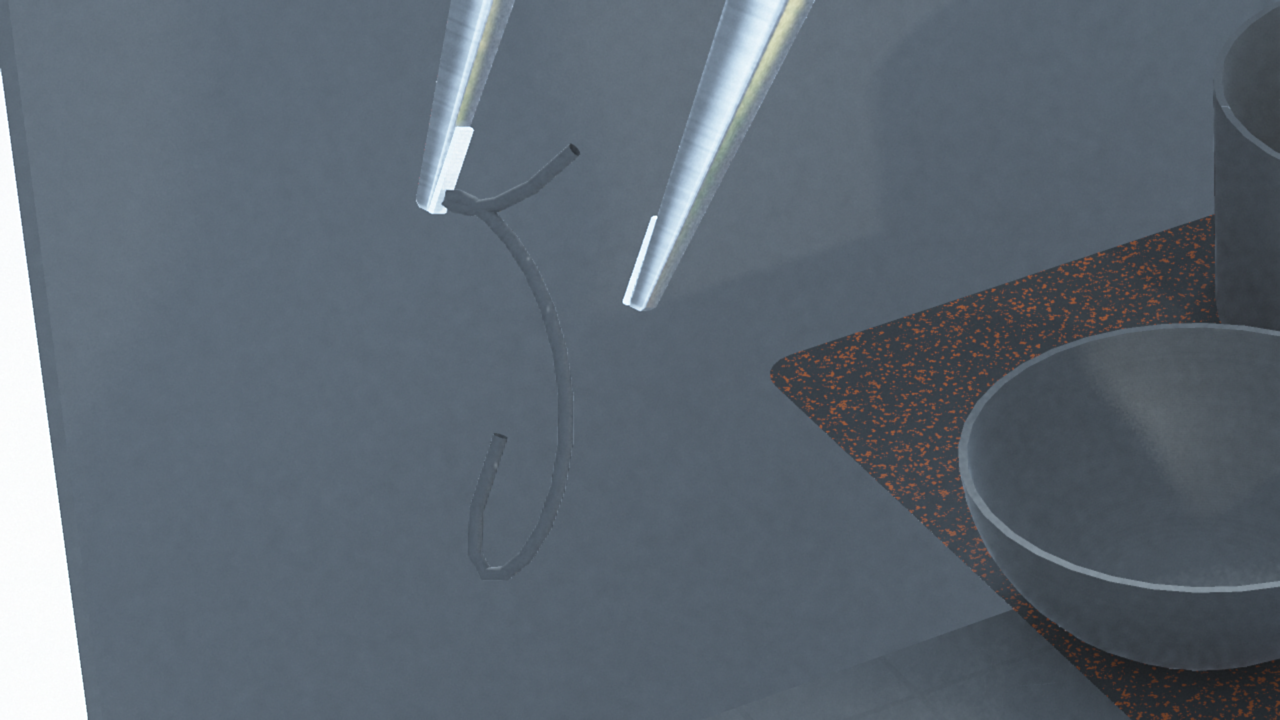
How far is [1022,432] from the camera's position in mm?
1697

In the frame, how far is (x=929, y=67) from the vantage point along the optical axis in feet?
6.606

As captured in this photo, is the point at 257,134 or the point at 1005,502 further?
the point at 257,134

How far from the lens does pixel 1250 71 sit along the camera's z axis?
1837 mm

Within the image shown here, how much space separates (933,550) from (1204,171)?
20.3 cm

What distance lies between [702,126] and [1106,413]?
0.572m

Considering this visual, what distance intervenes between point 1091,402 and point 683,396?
34.9 centimetres

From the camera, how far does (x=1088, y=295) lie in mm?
1850

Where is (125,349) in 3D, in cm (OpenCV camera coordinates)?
(-19.9, -0.4, 188.9)

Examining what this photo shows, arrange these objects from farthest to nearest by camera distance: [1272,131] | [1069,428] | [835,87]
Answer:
[835,87]
[1272,131]
[1069,428]

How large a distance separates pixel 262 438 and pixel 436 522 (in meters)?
0.098

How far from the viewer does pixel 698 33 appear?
194.9 cm

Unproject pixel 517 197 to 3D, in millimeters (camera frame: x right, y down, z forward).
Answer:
(-30, -40, 1201)

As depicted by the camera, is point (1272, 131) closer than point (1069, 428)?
No

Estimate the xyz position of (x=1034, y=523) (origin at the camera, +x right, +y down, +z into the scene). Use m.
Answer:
(0.136, 0.057, 1.690)

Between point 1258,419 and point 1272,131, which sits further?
point 1272,131

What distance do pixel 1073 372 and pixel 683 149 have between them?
55.7 cm

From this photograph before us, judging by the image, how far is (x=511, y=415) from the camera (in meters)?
1.995

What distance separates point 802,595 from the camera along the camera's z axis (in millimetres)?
2119

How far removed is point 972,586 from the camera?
216.5 cm

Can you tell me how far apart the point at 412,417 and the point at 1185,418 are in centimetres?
37.9

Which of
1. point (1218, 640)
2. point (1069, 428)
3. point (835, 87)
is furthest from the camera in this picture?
point (835, 87)

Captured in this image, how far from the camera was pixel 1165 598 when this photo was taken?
1582mm
